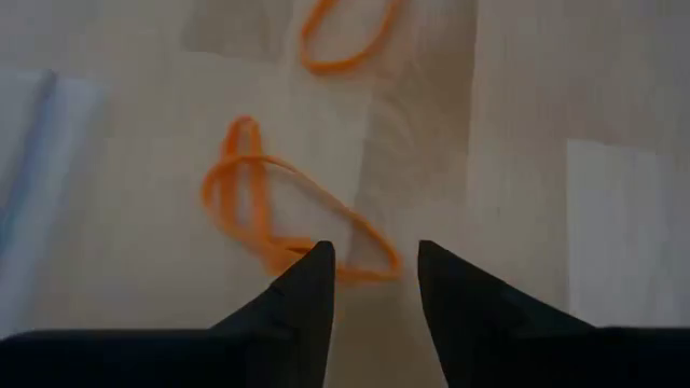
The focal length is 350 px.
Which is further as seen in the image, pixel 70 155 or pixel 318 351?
pixel 70 155

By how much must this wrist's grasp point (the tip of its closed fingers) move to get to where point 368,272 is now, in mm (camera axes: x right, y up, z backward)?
(-2, -9, -19)

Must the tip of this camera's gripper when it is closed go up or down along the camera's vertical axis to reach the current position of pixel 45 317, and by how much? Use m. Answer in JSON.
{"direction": "down", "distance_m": 0.021}

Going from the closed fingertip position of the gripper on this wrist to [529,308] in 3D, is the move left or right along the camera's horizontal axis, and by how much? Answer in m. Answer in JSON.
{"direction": "right", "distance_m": 0.024}

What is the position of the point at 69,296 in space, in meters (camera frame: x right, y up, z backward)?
(-0.095, -0.034, -0.118)

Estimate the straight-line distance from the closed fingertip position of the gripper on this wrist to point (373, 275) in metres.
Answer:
0.021

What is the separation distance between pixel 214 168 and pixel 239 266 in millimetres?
39

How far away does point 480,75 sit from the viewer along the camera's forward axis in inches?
6.15

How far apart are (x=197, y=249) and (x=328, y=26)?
111mm

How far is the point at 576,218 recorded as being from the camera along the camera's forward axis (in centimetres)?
14.1

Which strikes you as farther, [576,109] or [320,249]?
[576,109]

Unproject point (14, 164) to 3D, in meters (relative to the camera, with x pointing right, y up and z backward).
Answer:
(-0.124, 0.012, -0.128)

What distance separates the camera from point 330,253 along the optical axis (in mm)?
99

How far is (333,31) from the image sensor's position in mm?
156

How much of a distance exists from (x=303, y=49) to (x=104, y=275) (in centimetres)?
11.7

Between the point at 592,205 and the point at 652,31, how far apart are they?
0.339ft

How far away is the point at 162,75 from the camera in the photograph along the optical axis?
0.470 feet

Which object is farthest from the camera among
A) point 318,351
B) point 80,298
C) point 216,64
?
point 216,64

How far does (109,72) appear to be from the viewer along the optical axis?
142 millimetres

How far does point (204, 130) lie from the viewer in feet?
0.453

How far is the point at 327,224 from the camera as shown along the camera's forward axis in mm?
132

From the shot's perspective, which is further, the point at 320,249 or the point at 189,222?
the point at 189,222

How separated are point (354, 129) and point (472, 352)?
9.7cm

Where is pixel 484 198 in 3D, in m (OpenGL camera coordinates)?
(0.055, -0.001, -0.140)

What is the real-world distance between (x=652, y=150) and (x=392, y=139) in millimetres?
117

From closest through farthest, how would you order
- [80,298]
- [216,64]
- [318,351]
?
[318,351] → [80,298] → [216,64]

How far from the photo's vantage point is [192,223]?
128 millimetres
